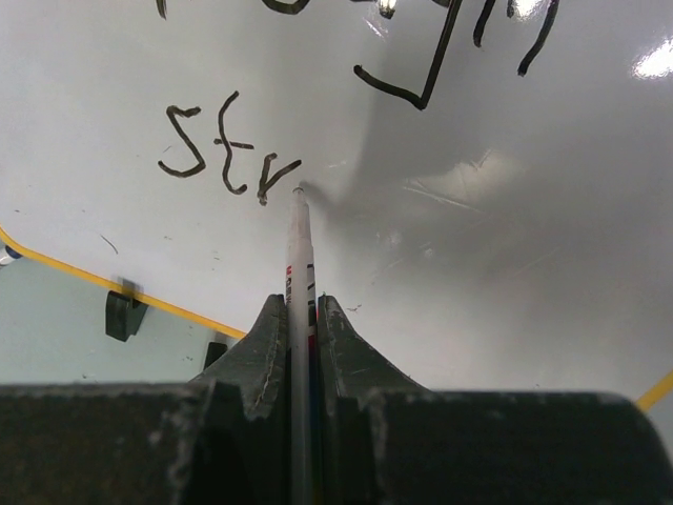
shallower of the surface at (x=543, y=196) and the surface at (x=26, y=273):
surface at (x=543, y=196)
